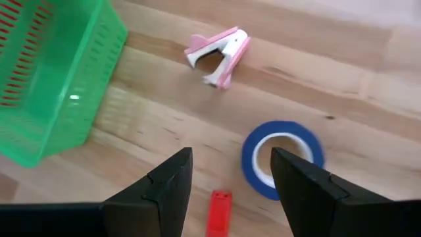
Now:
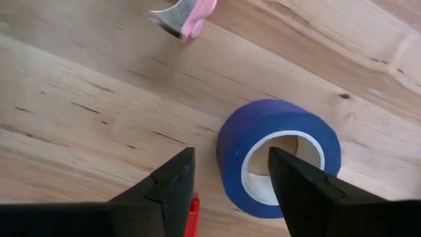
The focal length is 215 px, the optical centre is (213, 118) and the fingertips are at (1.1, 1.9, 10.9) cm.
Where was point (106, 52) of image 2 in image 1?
[182, 100]
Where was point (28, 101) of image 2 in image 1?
[143, 127]
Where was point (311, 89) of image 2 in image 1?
[302, 114]
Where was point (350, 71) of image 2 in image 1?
[329, 100]
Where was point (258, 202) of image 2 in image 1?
[268, 184]
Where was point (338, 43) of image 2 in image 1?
[316, 84]
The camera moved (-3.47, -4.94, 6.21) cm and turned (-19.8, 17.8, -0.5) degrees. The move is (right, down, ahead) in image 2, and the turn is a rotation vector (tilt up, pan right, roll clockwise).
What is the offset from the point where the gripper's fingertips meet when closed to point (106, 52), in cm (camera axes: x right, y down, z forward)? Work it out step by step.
Match in image 1: (182, 100)
Lens distortion: small
With the camera's turn undone = (182, 100) rotated by (19.8, -17.8, 0.5) degrees = (101, 12)
Shift in y = 12 - 52 = -40 px
Pixels from centre = 12 - 118 = -106 px
Depth = (focal length * move down - pixels from centre * move ahead) / shift = (215 * (-4.94) - (-106) * 6.21) / (-40) = (-1062.1 - (-658.26)) / (-40) = -403.84 / (-40) = 10.1 cm
Right of the camera = (x - centre x) * depth / focal length = (106 - 213) * 10.1 / 215 = -5.0 cm
Down from the camera = (y - centre y) * depth / focal length = (52 - 118) * 10.1 / 215 = -3.1 cm
Offset = (right, down, depth) - fingertips = (-5.0, -3.1, 10.1) - (1.1, 1.9, 10.9) = (-6.1, -5.0, -0.8) cm
Would the fingertips close on that exact spot? no
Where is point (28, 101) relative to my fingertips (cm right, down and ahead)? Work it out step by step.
Match in image 1: (143, 127)
Lens distortion: small
With the camera's turn undone = (143, 127) rotated by (19.8, -17.8, 0.5) degrees = (51, 43)
Shift in y = 43 - 101 = -58 px
Pixels from centre = 43 - 118 = -75 px
Depth = (focal length * move down - pixels from centre * move ahead) / shift = (215 * (-4.94) - (-75) * 6.21) / (-58) = (-1062.1 - (-465.75)) / (-58) = -596.35 / (-58) = 10.3 cm
Right of the camera ~ -9.0 cm
Down from the camera ~ -0.9 cm
Offset = (right, down, depth) - fingertips = (-9.0, -0.9, 10.3) - (1.1, 1.9, 10.9) = (-10.1, -2.8, -0.6) cm
Would the fingertips close on that exact spot? no
